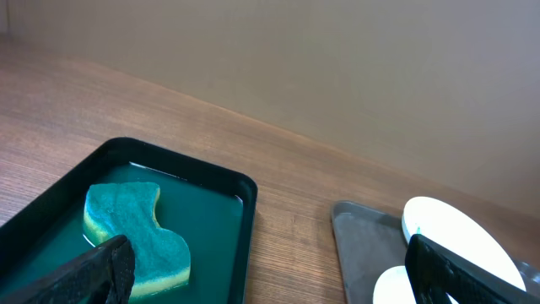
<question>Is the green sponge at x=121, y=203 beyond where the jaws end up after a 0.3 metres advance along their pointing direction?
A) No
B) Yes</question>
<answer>A</answer>
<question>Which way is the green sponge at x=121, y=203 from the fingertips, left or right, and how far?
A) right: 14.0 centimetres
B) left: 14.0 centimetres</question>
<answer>B</answer>
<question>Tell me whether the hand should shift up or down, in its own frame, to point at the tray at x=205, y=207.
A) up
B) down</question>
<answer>B</answer>
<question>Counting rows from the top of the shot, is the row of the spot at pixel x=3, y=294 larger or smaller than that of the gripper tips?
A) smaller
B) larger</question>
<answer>B</answer>
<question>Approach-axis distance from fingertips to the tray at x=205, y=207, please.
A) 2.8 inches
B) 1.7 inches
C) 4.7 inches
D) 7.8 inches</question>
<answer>D</answer>
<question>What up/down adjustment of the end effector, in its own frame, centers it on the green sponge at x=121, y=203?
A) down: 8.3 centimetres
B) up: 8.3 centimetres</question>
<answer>A</answer>
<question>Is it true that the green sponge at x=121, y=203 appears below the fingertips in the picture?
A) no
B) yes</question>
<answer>A</answer>
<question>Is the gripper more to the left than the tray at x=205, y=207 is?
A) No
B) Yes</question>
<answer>A</answer>
